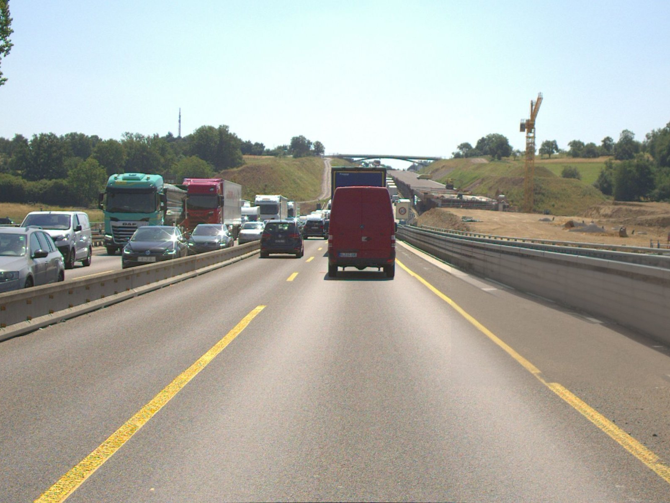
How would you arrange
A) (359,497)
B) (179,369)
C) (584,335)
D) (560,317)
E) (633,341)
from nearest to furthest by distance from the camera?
(359,497)
(179,369)
(633,341)
(584,335)
(560,317)

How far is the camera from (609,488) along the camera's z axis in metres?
8.57

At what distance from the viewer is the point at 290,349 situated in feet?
58.2

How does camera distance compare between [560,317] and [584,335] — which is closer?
[584,335]

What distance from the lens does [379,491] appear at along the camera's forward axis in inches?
329

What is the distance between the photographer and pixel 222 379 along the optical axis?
1426cm

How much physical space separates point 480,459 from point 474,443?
56cm

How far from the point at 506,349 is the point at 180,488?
10173mm

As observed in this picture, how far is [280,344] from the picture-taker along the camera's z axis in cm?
1833

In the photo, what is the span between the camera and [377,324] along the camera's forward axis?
875 inches

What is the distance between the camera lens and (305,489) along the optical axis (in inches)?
329

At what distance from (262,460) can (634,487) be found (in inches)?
94.8

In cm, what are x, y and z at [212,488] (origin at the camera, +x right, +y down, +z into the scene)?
(-72, 139, 846)

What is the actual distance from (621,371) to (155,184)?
5111cm

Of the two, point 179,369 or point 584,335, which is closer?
point 179,369

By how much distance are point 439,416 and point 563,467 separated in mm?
2518

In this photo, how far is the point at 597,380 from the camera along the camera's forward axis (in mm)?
14555

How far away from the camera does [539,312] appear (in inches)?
998

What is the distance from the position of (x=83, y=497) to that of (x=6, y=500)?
42 centimetres

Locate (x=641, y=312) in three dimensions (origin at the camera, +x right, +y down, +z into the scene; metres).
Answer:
(4.37, 0.87, 20.43)

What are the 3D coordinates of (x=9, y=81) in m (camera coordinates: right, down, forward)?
(-17.38, -9.01, 76.54)

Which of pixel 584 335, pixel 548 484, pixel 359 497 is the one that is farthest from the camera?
pixel 584 335
